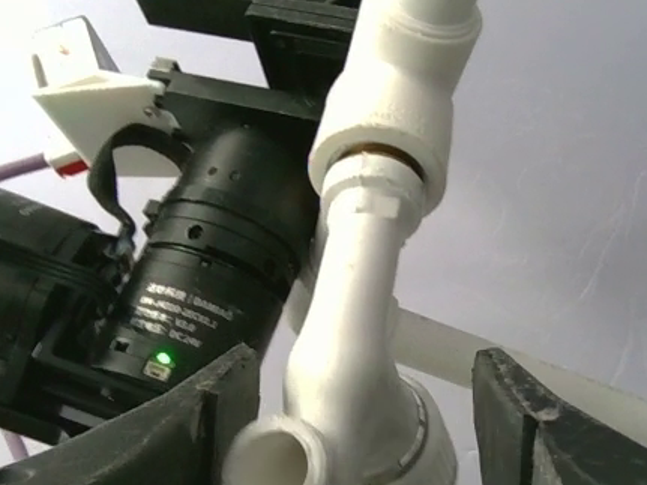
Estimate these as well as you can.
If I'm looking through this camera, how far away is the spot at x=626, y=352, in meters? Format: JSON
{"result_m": 0.613}

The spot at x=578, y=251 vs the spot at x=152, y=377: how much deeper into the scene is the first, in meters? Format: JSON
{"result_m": 0.427}

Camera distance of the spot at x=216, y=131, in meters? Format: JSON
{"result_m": 0.256}

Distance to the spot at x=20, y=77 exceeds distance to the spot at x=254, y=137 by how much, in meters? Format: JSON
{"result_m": 0.412}

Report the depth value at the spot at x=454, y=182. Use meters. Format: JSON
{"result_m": 0.646}

